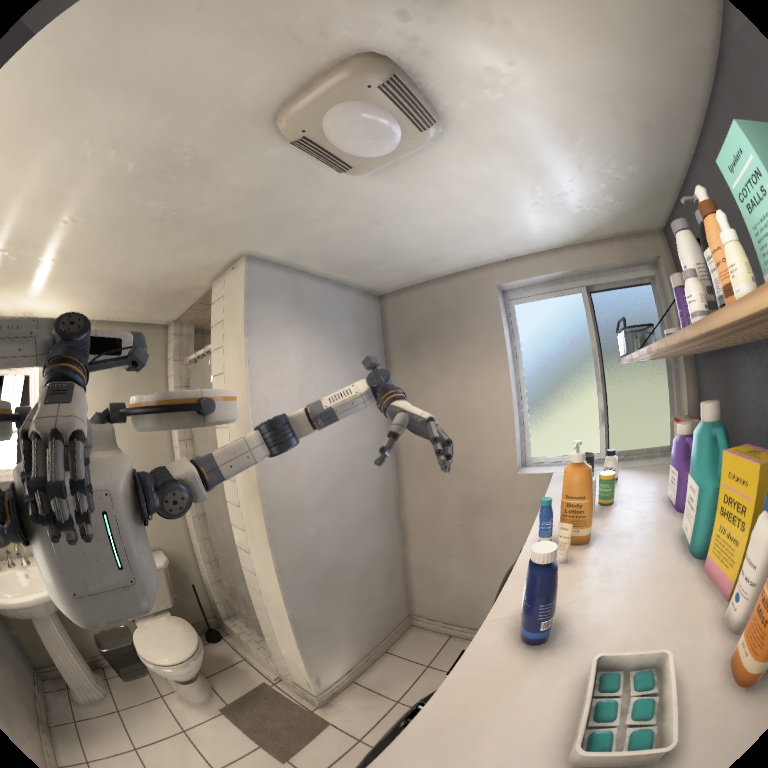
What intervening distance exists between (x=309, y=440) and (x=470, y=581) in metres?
1.177

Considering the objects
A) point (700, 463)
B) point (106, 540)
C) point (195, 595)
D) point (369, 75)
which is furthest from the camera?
point (195, 595)

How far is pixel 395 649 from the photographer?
139.6cm

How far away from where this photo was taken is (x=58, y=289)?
787mm

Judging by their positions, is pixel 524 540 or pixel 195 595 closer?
pixel 524 540

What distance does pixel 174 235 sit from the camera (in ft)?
2.589

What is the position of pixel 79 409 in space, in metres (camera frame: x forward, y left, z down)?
(0.196, 0.293, 0.025)

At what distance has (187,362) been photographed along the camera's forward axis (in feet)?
5.359

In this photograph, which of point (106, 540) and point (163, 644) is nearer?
point (106, 540)

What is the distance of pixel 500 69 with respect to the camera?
1.144 feet

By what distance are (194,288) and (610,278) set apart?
6.419 ft

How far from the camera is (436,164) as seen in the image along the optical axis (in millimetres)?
677

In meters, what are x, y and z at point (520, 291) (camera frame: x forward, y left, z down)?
(1.391, -0.675, -0.457)

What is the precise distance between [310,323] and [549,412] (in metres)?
1.176

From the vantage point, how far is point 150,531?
1362 millimetres

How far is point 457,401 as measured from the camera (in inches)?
58.76

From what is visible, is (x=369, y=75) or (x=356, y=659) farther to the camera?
(x=356, y=659)

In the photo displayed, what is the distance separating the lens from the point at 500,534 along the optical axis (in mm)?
1351

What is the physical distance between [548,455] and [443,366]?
2.266ft

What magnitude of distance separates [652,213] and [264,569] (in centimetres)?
209.7

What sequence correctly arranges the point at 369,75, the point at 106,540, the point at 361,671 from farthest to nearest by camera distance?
the point at 361,671 > the point at 369,75 > the point at 106,540

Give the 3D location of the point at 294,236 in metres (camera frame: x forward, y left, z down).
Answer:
(0.986, 0.317, -0.523)

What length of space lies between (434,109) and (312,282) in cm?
96.7
